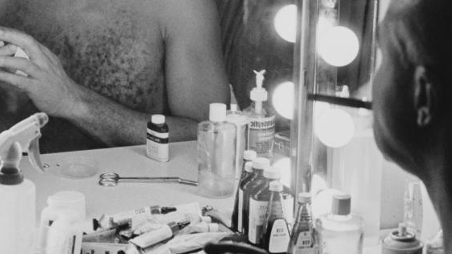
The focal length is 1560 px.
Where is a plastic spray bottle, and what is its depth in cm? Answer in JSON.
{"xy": [12, 197], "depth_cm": 228.8}
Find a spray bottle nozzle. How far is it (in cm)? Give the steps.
Pixel: (21, 142)
Endpoints: (2, 160), (46, 116)
Apparent size = √((46 − 2)² + (160 − 116)²) = 62 px
True size ≈ 9.3 cm
Depth = focal length × true size / apparent size = 1560 × 9.3 / 62 = 234.0 cm
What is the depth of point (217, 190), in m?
2.512
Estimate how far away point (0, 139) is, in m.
2.326
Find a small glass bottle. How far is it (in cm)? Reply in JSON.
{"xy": [339, 253], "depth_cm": 228.4}
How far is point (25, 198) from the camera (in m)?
2.298
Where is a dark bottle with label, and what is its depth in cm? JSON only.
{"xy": [302, 235], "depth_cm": 235.5}
